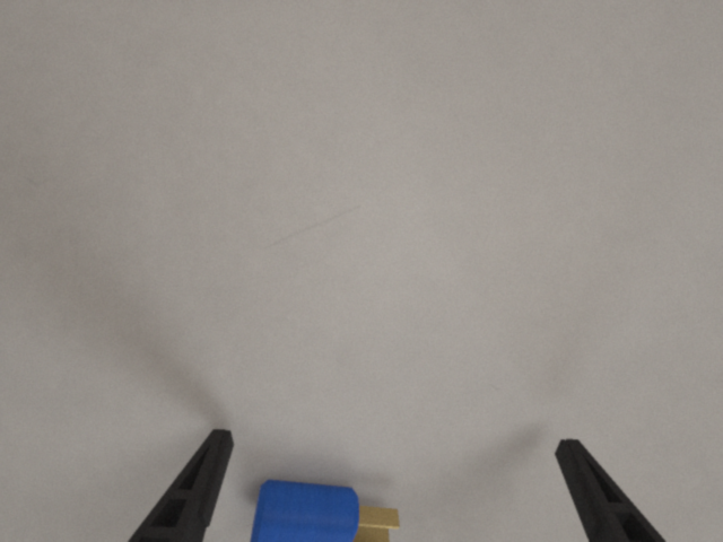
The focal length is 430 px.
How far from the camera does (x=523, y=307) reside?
4.44 inches

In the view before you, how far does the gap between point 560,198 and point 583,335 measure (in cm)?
4.5

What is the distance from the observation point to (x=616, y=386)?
132 millimetres

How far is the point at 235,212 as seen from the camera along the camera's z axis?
9.4 cm

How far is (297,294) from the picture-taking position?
107 millimetres

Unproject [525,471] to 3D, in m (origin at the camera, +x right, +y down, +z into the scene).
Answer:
(0.060, 0.073, 0.155)

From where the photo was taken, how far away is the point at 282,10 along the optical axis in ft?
0.243

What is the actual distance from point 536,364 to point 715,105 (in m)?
0.075

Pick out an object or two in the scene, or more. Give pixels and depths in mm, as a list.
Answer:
- plug (318, 515): 140 mm

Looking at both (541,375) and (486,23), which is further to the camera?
(541,375)

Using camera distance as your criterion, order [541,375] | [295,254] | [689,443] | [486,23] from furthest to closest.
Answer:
[689,443] > [541,375] > [295,254] > [486,23]

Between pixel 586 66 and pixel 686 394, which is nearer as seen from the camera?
pixel 586 66

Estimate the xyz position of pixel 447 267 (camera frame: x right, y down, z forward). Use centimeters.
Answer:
(2.1, -0.1, 10.5)

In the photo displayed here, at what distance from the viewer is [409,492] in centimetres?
15.9

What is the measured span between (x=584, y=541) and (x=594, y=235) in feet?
0.520

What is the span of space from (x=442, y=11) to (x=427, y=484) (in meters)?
0.149

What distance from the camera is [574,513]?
0.567 ft

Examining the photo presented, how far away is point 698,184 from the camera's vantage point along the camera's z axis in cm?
9.6
